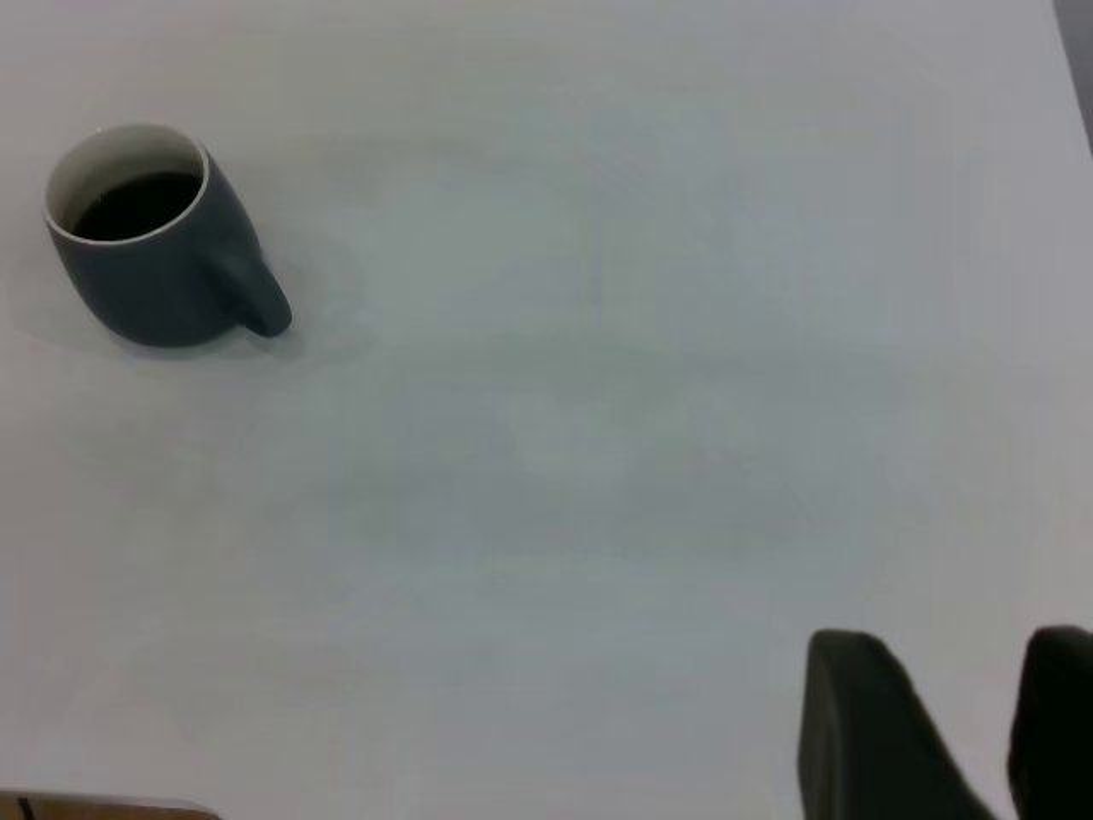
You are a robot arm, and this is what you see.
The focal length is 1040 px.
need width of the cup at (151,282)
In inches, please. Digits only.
3.6

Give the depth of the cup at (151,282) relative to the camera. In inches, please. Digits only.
20.3

